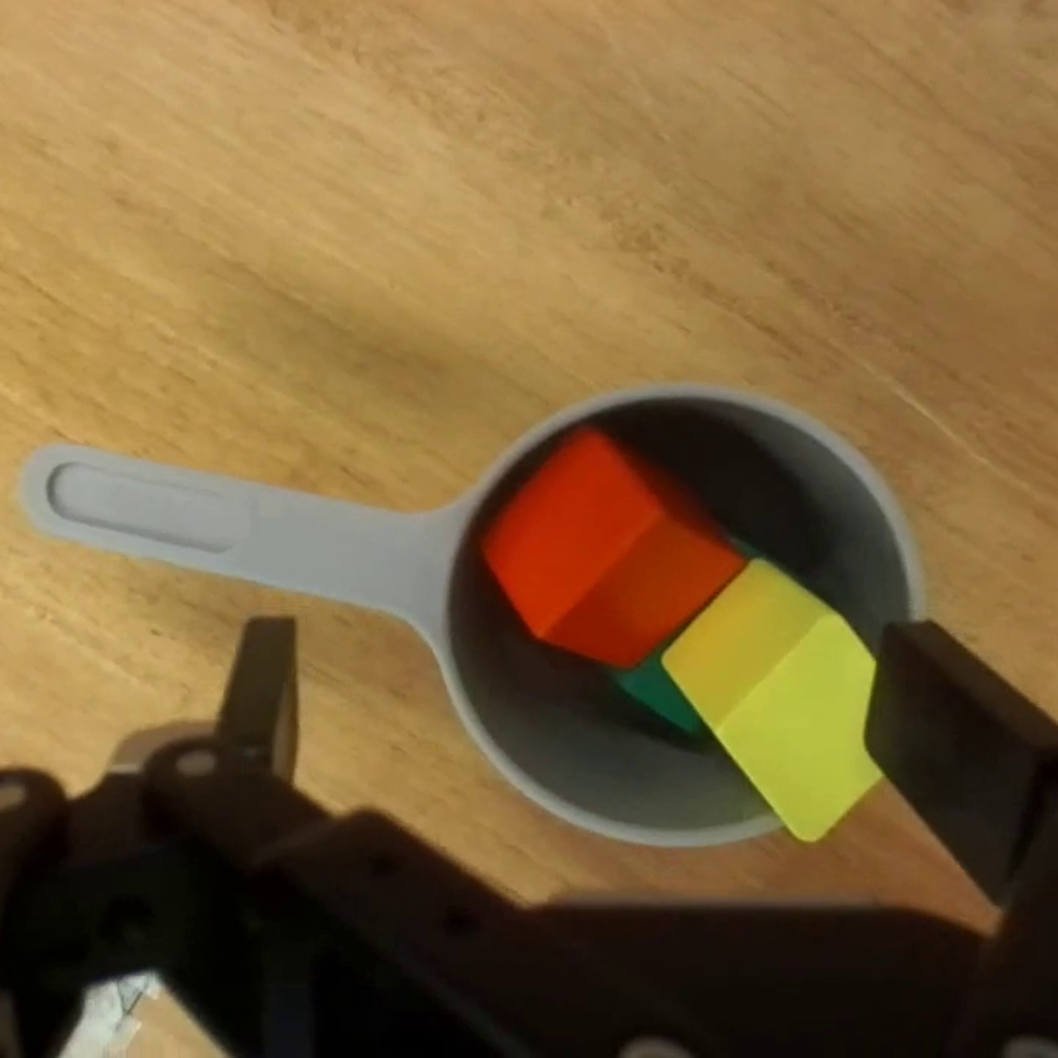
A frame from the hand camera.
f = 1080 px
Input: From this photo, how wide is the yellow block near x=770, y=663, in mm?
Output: 29
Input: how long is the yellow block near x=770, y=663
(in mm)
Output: 41
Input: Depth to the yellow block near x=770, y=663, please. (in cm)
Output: 18.8
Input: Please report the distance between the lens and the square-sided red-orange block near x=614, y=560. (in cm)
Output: 18.7
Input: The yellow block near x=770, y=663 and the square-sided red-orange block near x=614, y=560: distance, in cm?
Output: 3.3
